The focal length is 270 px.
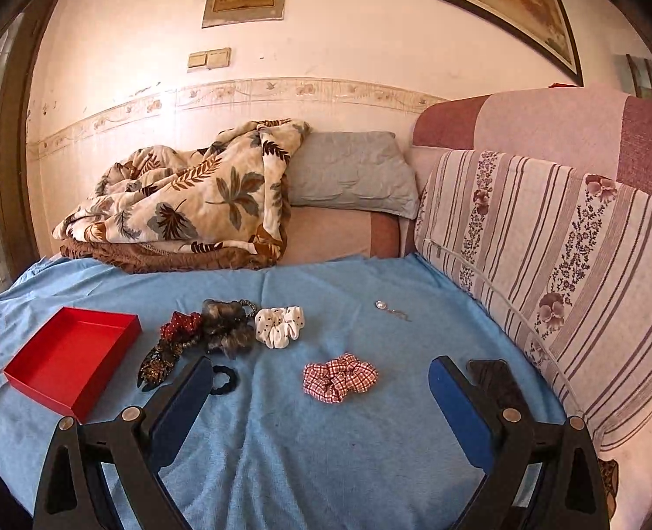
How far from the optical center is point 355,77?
2.752 feet

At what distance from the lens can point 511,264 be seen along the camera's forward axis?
0.395m

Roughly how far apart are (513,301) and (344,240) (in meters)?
0.481

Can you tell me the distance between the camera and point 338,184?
683 mm

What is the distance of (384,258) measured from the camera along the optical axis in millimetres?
768

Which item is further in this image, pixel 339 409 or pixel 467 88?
pixel 467 88

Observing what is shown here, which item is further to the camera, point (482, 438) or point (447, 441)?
point (447, 441)

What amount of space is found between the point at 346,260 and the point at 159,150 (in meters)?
0.770

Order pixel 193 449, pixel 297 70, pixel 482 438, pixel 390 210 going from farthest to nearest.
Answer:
pixel 297 70, pixel 390 210, pixel 193 449, pixel 482 438

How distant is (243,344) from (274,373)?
0.069 m

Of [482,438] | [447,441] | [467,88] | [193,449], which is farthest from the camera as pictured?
[467,88]

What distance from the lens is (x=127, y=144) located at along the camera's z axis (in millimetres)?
783

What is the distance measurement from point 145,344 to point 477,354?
22.70 inches

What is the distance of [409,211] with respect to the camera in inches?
28.86

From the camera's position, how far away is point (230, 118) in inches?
32.90

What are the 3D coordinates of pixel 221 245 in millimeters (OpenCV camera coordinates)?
(-273, -53, 663)

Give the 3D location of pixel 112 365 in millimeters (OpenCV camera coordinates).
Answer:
(-334, 151, 299)

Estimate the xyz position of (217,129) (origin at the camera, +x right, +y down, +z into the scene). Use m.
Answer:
(-0.396, -0.505, 0.841)

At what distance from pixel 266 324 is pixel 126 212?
562mm

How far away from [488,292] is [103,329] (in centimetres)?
76.1

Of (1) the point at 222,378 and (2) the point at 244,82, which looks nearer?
(1) the point at 222,378

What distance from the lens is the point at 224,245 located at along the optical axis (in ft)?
2.181

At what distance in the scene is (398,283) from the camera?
0.628 meters
